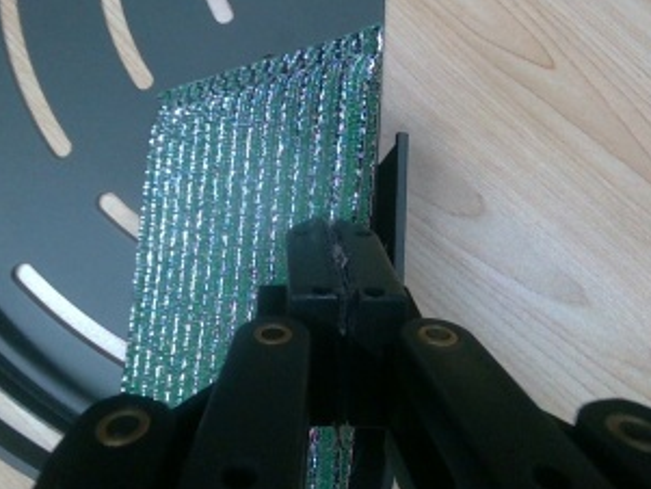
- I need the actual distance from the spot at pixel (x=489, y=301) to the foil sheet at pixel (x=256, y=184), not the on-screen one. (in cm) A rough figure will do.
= 10
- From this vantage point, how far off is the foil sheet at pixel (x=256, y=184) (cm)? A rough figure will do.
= 14
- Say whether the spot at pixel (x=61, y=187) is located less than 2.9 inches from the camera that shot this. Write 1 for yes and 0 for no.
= 0
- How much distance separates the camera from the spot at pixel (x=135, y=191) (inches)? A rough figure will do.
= 7
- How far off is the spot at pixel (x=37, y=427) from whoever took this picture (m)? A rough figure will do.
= 0.16
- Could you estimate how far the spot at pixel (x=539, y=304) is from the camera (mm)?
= 182
